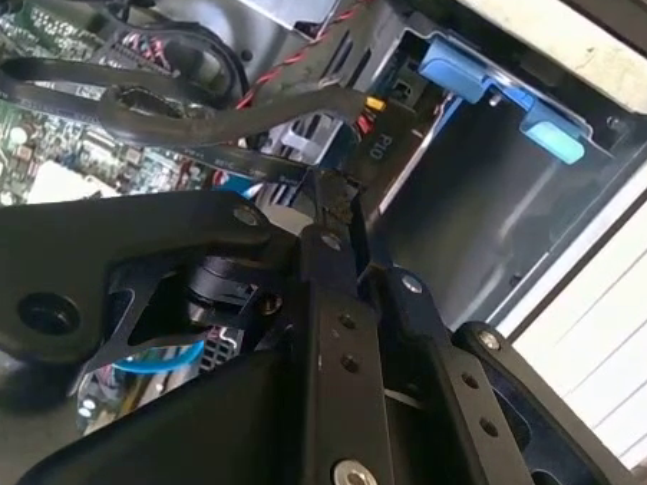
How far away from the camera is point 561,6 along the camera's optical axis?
0.12 meters

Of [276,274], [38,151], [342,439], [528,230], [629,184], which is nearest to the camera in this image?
[342,439]

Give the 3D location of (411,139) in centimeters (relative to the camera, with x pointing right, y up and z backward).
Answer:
(2.3, 2.8, -15.2)

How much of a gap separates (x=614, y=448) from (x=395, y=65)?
15.92 inches

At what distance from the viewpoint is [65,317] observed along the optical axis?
0.238 ft

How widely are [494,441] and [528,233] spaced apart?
0.369 ft

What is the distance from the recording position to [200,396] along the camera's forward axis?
7.5 centimetres

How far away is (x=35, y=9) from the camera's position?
0.26 metres

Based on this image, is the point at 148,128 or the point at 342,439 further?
the point at 148,128

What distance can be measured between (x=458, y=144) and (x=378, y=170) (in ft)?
0.36

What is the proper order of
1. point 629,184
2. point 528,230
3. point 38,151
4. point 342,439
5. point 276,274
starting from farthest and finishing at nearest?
point 38,151, point 528,230, point 629,184, point 276,274, point 342,439

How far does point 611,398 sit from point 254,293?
0.38 metres

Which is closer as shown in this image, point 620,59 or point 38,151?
point 620,59

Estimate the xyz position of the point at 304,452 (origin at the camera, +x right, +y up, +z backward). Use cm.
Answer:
(-0.2, -2.4, -6.6)

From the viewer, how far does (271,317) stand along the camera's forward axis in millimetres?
111

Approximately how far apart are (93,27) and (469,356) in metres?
0.25

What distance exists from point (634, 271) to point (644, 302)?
26 millimetres

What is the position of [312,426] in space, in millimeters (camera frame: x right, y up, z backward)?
(-1, -22, -69)

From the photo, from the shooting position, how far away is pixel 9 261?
7.3cm

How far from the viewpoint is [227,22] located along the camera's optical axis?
0.27 m

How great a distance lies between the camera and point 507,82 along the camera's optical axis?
0.15 metres

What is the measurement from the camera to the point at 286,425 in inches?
2.94

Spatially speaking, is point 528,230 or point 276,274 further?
point 528,230
